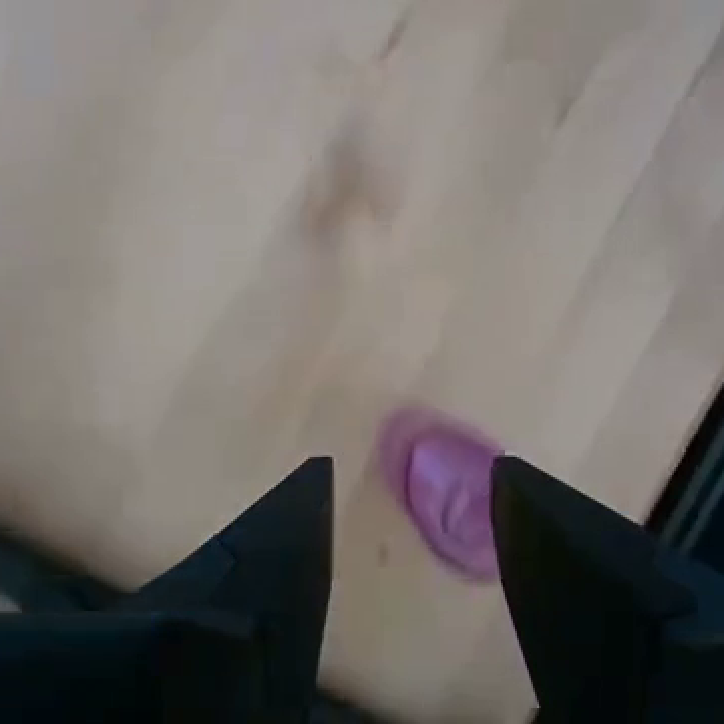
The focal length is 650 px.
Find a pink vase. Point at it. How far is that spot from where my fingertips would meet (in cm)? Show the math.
Where the fingertips would meet: at (410, 482), depth ≈ 11.0 cm
Pink vase: at (443, 493), depth ≈ 33.2 cm
Ahead = object depth - fingertip depth = 33.2 - 11.0 = 22.2 cm
Right of the fingertips ≈ 3.8 cm
Down from the fingertips ≈ 4.4 cm
Straight-line distance = √(ahead² + right² + down²) = √(22.2² + 3.8² + 4.4²) = 22.9 cm
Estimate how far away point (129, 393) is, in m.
0.31
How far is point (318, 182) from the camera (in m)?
0.31
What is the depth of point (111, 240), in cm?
30.4
